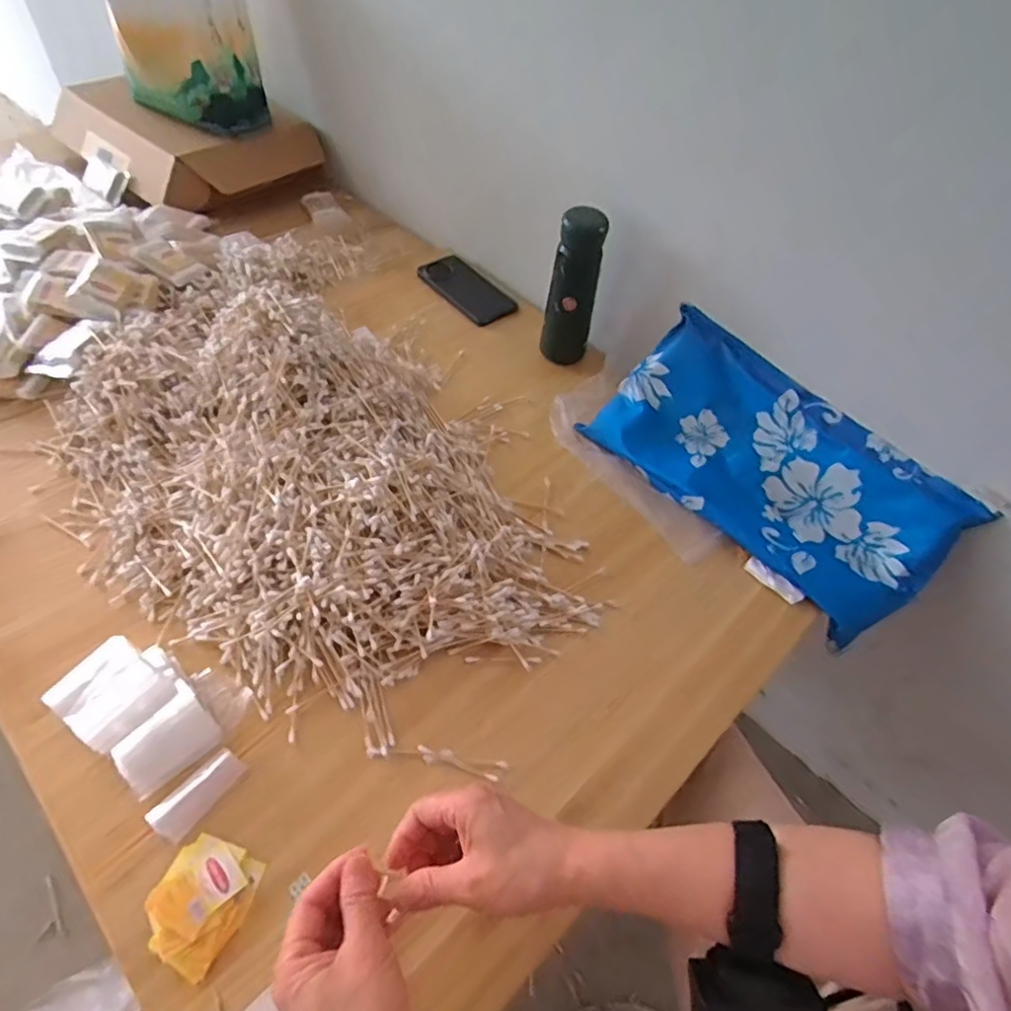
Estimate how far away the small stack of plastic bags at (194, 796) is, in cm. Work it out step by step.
Edges: (235, 755), (156, 834)
Actual size ≈ 8.3 cm
Size in the image = √((235 - 156)² + (834 - 755)²) = 112 px
Focal length ≈ 610 px
Distance = focal length × actual size / size in the image = 610 × 8.3 / 112 = 45.2 cm
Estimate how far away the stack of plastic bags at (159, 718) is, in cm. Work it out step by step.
Edges: (96, 647), (206, 757)
Actual size ≈ 12.4 cm
Size in the image = √((206 - 96)² + (757 - 647)²) = 156 px
Distance = focal length × actual size / size in the image = 610 × 12.4 / 156 = 48.5 cm
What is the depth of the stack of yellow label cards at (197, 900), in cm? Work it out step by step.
Edges: (241, 846), (162, 962)
Actual size ≈ 9.7 cm
Size in the image = √((241 - 162)² + (962 - 846)²) = 140 px
Distance = focal length × actual size / size in the image = 610 × 9.7 / 140 = 42.3 cm
